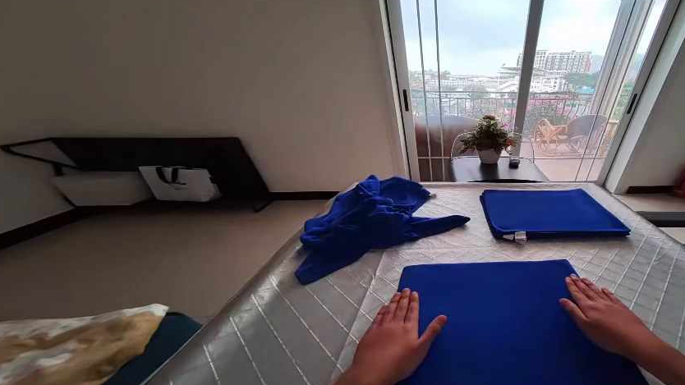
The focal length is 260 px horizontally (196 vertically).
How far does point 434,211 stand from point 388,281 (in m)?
0.296

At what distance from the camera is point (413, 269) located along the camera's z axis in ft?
1.630

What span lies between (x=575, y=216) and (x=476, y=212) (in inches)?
10.43

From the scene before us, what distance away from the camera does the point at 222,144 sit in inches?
96.89

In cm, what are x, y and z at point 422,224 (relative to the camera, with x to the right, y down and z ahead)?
(17.8, 10.5, 63.7)

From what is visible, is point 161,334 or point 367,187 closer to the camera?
point 367,187

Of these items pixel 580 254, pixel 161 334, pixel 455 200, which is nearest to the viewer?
pixel 580 254

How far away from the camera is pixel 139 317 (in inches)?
46.12

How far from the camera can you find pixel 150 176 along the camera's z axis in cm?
282.8

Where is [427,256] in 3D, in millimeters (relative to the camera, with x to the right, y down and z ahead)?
(161, 178, 532)

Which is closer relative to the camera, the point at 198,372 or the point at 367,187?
the point at 198,372

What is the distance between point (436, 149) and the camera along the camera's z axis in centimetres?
208.9

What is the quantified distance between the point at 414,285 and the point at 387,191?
458 mm

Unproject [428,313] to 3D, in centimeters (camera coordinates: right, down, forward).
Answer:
(11.8, 24.9, 38.5)

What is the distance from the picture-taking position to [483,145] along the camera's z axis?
1006mm

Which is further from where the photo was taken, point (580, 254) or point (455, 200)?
point (455, 200)

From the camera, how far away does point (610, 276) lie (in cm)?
33.1

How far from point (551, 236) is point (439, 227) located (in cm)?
28.2

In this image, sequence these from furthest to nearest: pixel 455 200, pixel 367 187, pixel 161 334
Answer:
1. pixel 161 334
2. pixel 367 187
3. pixel 455 200

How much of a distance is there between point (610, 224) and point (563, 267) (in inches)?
9.68

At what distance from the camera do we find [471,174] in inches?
44.39

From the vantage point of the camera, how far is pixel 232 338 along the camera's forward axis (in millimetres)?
486

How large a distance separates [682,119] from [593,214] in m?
1.932
